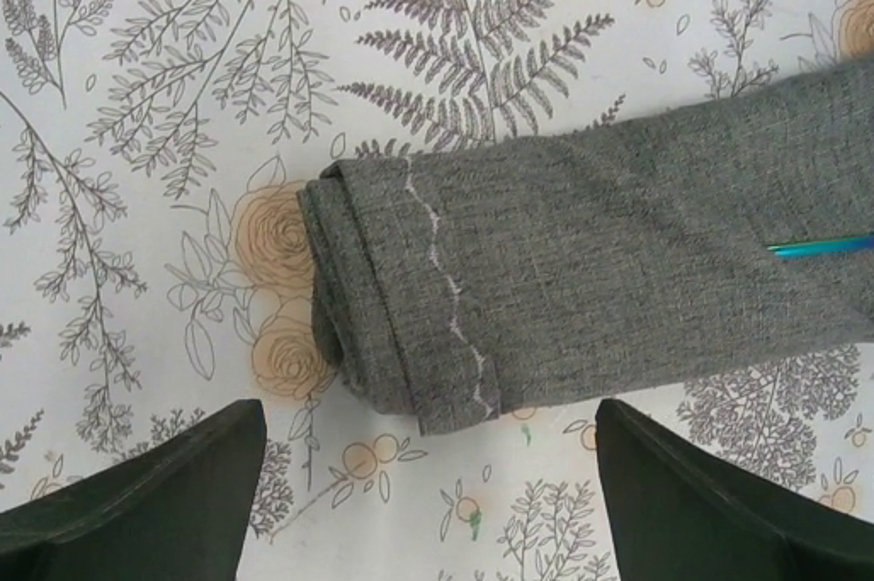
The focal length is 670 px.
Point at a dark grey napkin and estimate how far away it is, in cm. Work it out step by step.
Location: (655, 272)
Opposite edges: (630, 121), (687, 380)
Apparent span = sqrt((687 - 630)^2 + (380 - 121)^2) = 265 px
Real span: about 9.2 cm
Depth = focal length * real span / apparent span = 670 * 9.2 / 265 = 23.3 cm
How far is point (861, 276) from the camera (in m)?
0.225
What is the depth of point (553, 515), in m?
0.240
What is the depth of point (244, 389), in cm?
22.8
